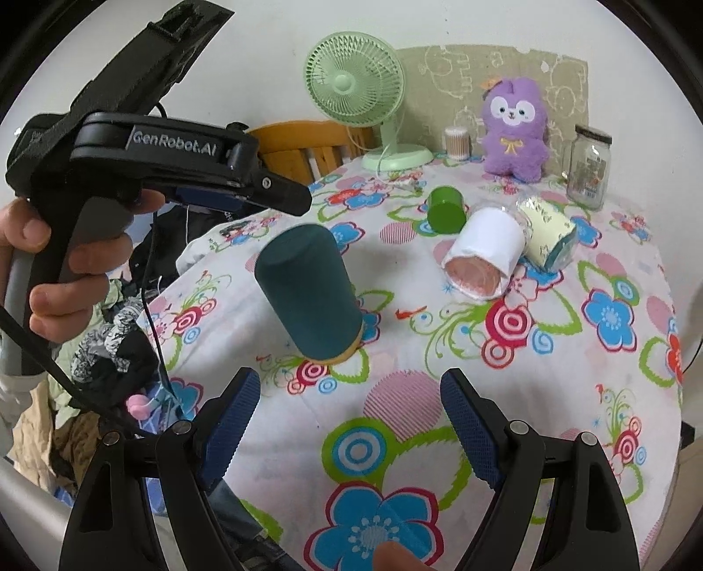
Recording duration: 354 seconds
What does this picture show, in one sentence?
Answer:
A hand-held gripper is held over a table with a flowery cloth, where several cups, a fan, a plush toy and a jar are set out.
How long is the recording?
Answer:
354 seconds
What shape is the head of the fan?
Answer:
The fan's head is round.
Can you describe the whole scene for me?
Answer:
A table covered with a colourful flowery cloth stands against a pale wall, with a few cups spread over it and a light green fan, a purple plush toy and a glass jar towards the back. A hand on the left holds a black gripper device above the table. A wooden chair and a pile of clothes can be seen on the left.
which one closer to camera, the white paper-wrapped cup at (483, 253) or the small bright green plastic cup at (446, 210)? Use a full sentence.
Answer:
The nearer to the camera, of the white paper-wrapped cup at (483, 253) and the small bright green plastic cup at (446, 210), is the white paper-wrapped cup.
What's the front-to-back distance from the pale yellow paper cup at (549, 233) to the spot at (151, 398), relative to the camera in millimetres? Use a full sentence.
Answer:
Along the optical axis, the spot at (151, 398) is offset behind the pale yellow paper cup at (549, 233) by 387 mm.
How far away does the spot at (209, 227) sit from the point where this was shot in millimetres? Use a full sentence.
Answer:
The scene depth at the spot at (209, 227) is 897 mm.
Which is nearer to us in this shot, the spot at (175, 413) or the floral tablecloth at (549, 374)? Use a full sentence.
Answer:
Of the floral tablecloth at (549, 374) and the spot at (175, 413), the one nearer the lens is the floral tablecloth at (549, 374).
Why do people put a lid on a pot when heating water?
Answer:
A lid keeps the heat in, so the water boils sooner.
